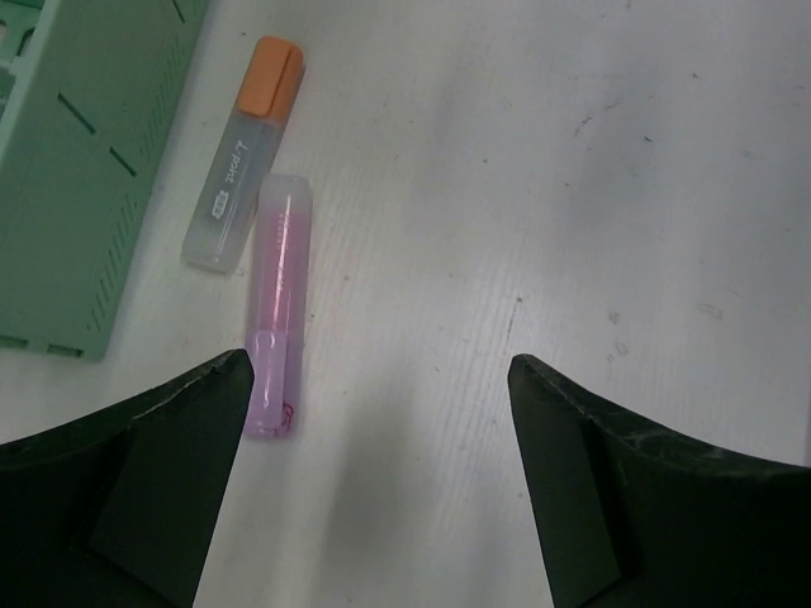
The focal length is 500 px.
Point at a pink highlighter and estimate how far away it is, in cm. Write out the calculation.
Location: (279, 304)
Edge pixels: (266, 437), (286, 175)
Apparent size = sqrt((286 - 266)**2 + (437 - 175)**2) = 263 px
Physical size ~ 11.8 cm
Depth = focal length * physical size / apparent size = 500 * 11.8 / 263 = 22.4 cm
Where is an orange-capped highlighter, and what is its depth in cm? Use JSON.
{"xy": [247, 152], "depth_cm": 22.9}
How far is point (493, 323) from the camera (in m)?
0.237
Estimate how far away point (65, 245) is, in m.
0.175
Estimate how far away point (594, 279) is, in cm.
24.6
